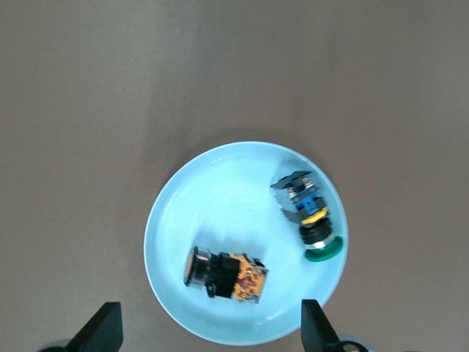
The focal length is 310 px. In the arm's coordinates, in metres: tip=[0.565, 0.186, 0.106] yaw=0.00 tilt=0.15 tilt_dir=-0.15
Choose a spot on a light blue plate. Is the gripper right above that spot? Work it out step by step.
Light blue plate: pixel (167, 228)
Where the gripper would land: (203, 253)
Offset right in the picture ≈ -0.030 m
Offset up in the picture ≈ 0.020 m
Picture right, in the arm's axes = (cos(yaw), sin(yaw)) = (cos(0.00), sin(0.00)) = (1.000, 0.000)
Picture up, in the arm's axes = (-sin(yaw), cos(yaw)) = (0.000, 1.000)
Move = offset right · picture right + offset up · picture up = -0.030 · (1.000, 0.000) + 0.020 · (0.000, 1.000) = (-0.030, 0.020) m
Goal = tip + move = (0.565, 0.186) + (-0.030, 0.020) = (0.535, 0.206) m
Length of the move = √((-0.030)² + 0.020²) = 0.036 m
Lined up (within 0.02 m)? 0.036 ≥ 0.02, so no
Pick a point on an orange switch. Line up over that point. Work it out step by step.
Orange switch: pixel (226, 276)
Where the gripper would land: (203, 253)
Offset right in the picture ≈ 0.019 m
Offset up in the picture ≈ -0.018 m
Picture right, in the arm's axes = (cos(yaw), sin(yaw)) = (cos(0.00), sin(0.00)) = (1.000, 0.000)
Picture up, in the arm's axes = (-sin(yaw), cos(yaw)) = (0.000, 1.000)
Move = offset right · picture right + offset up · picture up = 0.019 · (1.000, 0.000) + (-0.018) · (0.000, 1.000) = (0.019, -0.018) m
Goal = tip + move = (0.565, 0.186) + (0.019, -0.018) = (0.584, 0.168) m
Length of the move = √(0.019² + (-0.018)²) = 0.026 m
Lined up to begin with (within 0.02 m)? 0.026 ≥ 0.02, so no
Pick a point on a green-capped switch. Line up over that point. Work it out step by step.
Green-capped switch: pixel (308, 216)
Where the gripper would land: (203, 253)
Offset right in the picture ≈ 0.090 m
Offset up in the picture ≈ 0.029 m
Picture right, in the arm's axes = (cos(yaw), sin(yaw)) = (cos(0.00), sin(0.00)) = (1.000, 0.000)
Picture up, in the arm's axes = (-sin(yaw), cos(yaw)) = (0.000, 1.000)
Move = offset right · picture right + offset up · picture up = 0.090 · (1.000, 0.000) + 0.029 · (0.000, 1.000) = (0.090, 0.029) m
Goal = tip + move = (0.565, 0.186) + (0.090, 0.029) = (0.655, 0.215) m
Length of the move = √(0.090² + 0.029²) = 0.095 m
Lined up to begin with (within 0.02 m)? 0.095 ≥ 0.02, so no
